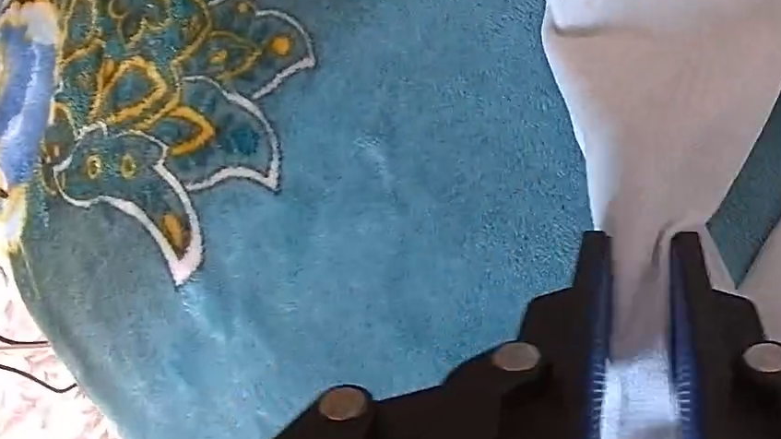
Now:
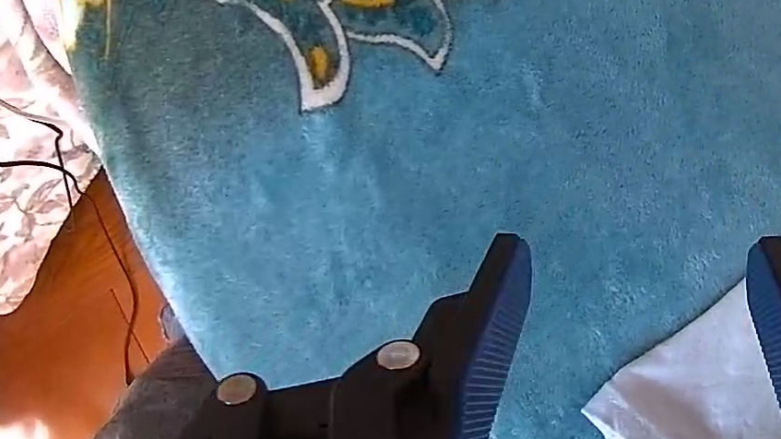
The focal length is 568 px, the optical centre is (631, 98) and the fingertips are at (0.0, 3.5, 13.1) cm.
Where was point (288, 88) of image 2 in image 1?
[159, 268]
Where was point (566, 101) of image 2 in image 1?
[423, 160]
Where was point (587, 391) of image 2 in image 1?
out of view
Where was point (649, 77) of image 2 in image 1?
[519, 81]
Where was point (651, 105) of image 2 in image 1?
[533, 117]
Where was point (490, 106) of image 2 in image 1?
[339, 205]
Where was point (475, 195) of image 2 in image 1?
[358, 315]
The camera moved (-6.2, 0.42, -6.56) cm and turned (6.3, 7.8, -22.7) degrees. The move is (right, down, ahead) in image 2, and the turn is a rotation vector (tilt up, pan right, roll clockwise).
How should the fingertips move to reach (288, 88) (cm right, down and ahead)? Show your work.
Same point in image 1: (159, 268)
Lens distortion: too large to triangulate
Estimated depth ≈ 16.9 cm
Right of the camera ≈ -11.8 cm
Down from the camera ≈ -0.4 cm
From the fingertips = (right, down, depth) − fingertips = (-11.8, -0.4, 16.9) − (0.0, 3.5, 13.1) = (-11.8, -3.9, 3.8) cm
If I closed now, would that point be between the fingertips? no
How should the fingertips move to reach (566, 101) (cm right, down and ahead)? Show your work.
Same point in image 1: (423, 160)
Lens distortion: small
Corrected for the turn = (423, 160) rotated by (-6.3, -7.8, 22.7) degrees = (308, 120)
Shift in x = 308 − 566 = -258 px
Pixels from centre = 308 − 631 = -323 px
Depth = (focal length × move right − pixels from centre × move ahead) / shift = (568 × (-6.2) − (-323) × (-6.56)) / (-258) = (-3521.6 − 2118.88) / (-258) = -5640.48 / (-258) = 21.9 cm
Right of the camera = (x − centre x) × depth / focal length = (566 − 631) × 21.9 / 568 = -2.5 cm
Down from the camera = (y − centre y) × depth / focal length = (101 − 98) × 21.9 / 568 = 0.1 cm
From the fingertips = (right, down, depth) − fingertips = (-2.5, 0.1, 21.9) − (0.0, 3.5, 13.1) = (-2.5, -3.4, 8.8) cm
If I closed now, would that point be between the fingertips? no
